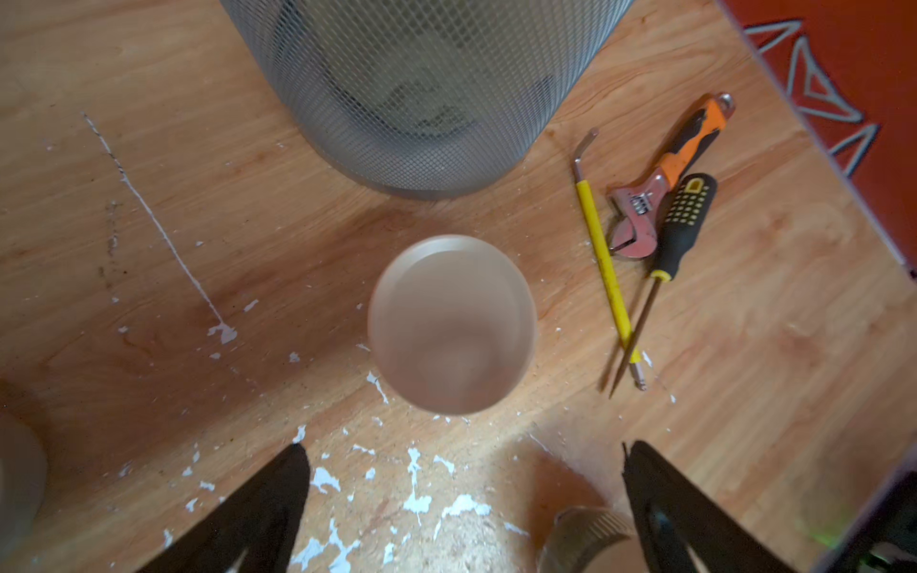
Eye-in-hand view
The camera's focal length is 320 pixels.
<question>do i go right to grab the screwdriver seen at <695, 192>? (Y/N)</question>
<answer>Y.</answer>
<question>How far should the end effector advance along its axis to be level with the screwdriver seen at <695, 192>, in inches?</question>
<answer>7.9 in.</answer>
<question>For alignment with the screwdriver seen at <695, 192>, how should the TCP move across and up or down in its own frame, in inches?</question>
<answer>Right: 7.5 in / up: 1.1 in.</answer>
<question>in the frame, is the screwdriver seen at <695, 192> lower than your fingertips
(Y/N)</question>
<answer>N.</answer>
